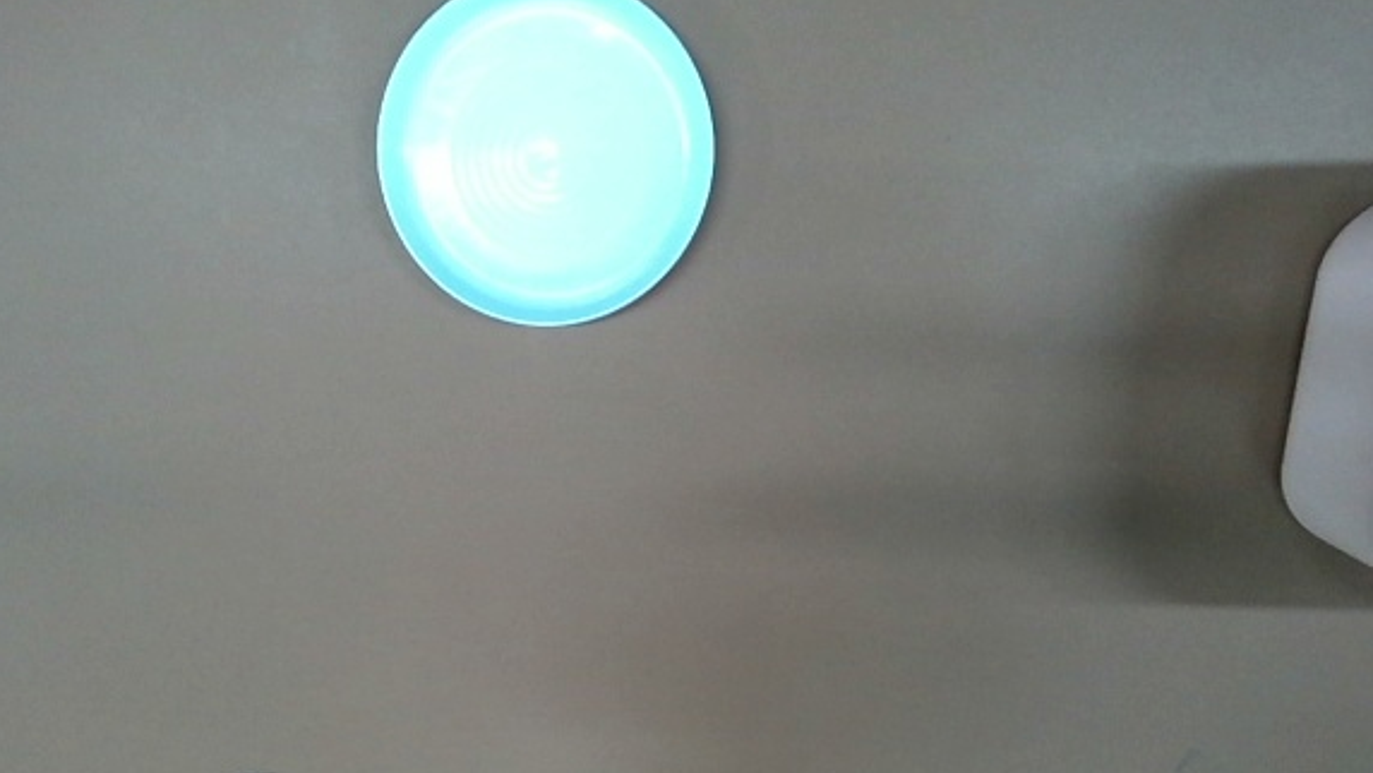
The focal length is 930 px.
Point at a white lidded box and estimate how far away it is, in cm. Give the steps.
Pixel: (1330, 399)
Opposite edges: (1326, 253), (1326, 541)
Apparent span = 541 - 253 = 288 px
Real span ≈ 15.7 cm
Depth = focal length * real span / apparent span = 930 * 15.7 / 288 = 50.7 cm
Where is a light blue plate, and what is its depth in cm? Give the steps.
Pixel: (548, 145)
Opposite edges: (375, 148), (716, 148)
Apparent span = 716 - 375 = 341 px
Real span ≈ 18.9 cm
Depth = focal length * real span / apparent span = 930 * 18.9 / 341 = 51.5 cm
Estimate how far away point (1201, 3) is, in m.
0.486
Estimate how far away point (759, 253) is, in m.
0.532
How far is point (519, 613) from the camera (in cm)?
59.7
